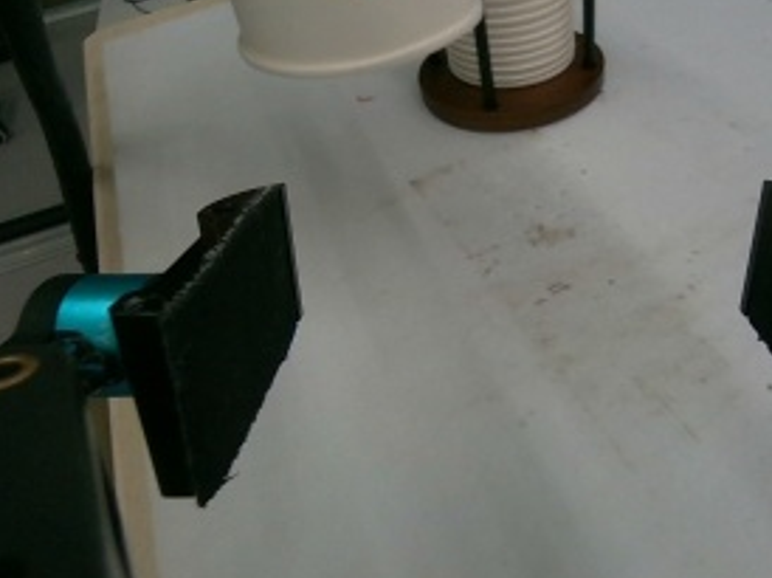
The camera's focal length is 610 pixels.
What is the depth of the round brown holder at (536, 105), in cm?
33.4
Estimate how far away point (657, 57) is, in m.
0.363
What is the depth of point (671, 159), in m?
0.294
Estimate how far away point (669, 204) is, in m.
0.272
